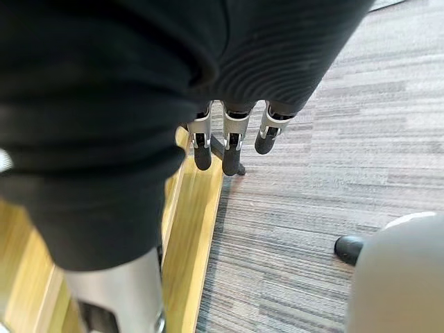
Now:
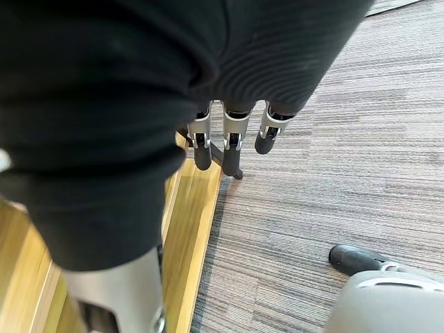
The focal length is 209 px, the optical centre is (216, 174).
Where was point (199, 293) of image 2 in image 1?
[204, 289]
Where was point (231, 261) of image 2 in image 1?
[235, 257]
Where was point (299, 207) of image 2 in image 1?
[302, 201]
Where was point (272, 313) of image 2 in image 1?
[279, 307]
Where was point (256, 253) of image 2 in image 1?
[261, 247]
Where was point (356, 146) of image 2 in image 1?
[358, 139]
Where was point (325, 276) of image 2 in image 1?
[331, 268]
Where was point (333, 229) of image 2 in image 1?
[337, 221]
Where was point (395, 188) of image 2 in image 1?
[399, 178]
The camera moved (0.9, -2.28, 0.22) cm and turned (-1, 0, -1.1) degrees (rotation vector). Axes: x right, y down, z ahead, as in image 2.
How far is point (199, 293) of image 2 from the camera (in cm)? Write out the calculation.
Match in image 1: (204, 289)
Lens distortion: small
With the camera's turn undone = (204, 289) rotated by (1, 0, 1.1) degrees = (202, 284)
Shift in y = 284 - 293 = -9 px, too small to triangulate
Depth ≈ 60.7 cm
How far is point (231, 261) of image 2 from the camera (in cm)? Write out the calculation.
Match in image 1: (235, 257)
Lens distortion: small
With the camera's turn undone = (235, 257) rotated by (1, 0, 1.1) degrees = (233, 253)
Shift in y = 253 - 261 = -8 px, too small to triangulate
Depth ≈ 58.9 cm
